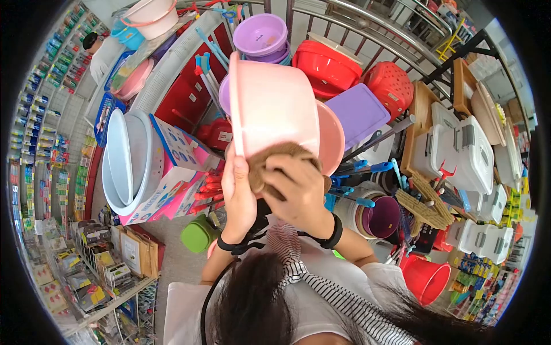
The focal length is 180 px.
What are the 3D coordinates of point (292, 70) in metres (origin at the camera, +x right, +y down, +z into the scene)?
(0.033, -0.179, 0.279)

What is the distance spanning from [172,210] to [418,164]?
4.629ft

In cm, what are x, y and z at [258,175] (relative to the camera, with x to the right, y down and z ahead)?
(-2.1, 0.7, 23.5)

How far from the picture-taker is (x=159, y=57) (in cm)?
68.1

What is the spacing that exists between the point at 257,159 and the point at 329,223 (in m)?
0.152

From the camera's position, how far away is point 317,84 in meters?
0.842

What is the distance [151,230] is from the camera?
1336mm

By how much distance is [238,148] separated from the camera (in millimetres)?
225

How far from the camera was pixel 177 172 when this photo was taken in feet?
2.154

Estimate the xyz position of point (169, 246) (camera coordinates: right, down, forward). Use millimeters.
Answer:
(-945, 693, 1278)

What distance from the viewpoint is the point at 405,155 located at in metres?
0.720

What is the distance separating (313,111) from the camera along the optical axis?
0.271 m

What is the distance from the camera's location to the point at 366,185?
0.908 m

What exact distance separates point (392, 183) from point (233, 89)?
1102 mm

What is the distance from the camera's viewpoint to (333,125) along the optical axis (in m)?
0.622

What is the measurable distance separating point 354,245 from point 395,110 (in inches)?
35.95

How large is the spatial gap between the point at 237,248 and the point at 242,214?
8.7 centimetres
